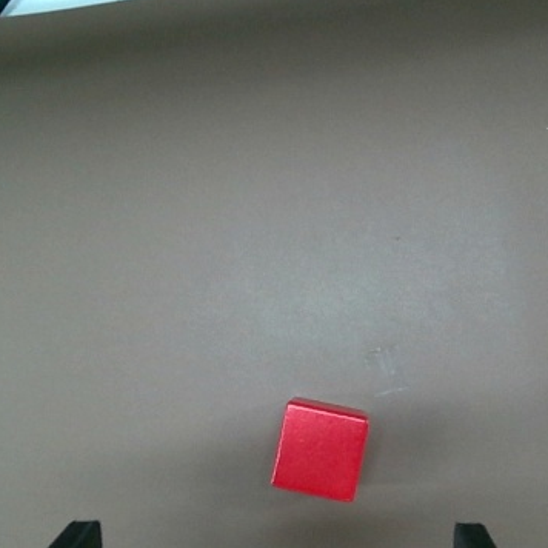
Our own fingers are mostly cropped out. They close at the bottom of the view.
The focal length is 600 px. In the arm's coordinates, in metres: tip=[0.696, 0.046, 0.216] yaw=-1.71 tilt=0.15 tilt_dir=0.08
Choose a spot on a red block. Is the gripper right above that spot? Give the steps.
Red block: pixel (324, 436)
Spot straight below the gripper: (310, 439)
Gap right in the picture: about 0.008 m
Gap up in the picture: about 0.002 m
Picture right, in the arm's axes = (cos(yaw), sin(yaw)) = (cos(-1.71), sin(-1.71)) = (-0.139, -0.990)
Picture up, in the arm's axes = (-sin(yaw), cos(yaw)) = (0.990, -0.139)
Move = gap right * picture right + gap up * picture up = 0.008 * (-0.139, -0.990) + 0.002 * (0.990, -0.139) = (0.001, -0.008) m
Goal = tip + move = (0.696, 0.046) + (0.001, -0.008) = (0.697, 0.038) m
Distance to move = sqrt(0.001^2 + (-0.008)^2) = 0.008 m
Lined up (within 0.02 m)? 0.008 < 0.02, so yes
